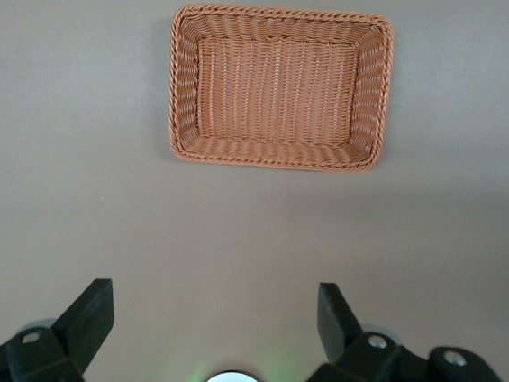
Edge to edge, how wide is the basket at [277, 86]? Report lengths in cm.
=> Around 34.1 centimeters
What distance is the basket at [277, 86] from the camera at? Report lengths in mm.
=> Around 607 millimeters
